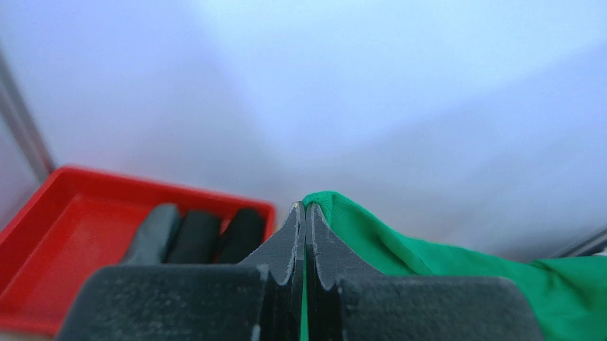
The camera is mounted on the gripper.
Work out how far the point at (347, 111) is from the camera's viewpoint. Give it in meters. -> 0.497 m.
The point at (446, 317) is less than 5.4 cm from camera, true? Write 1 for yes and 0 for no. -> 1
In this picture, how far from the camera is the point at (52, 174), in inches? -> 23.0 in.
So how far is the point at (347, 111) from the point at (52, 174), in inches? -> 22.5 in.
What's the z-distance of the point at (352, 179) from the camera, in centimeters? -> 61.1 cm.
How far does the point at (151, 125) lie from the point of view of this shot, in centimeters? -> 53.2 cm.
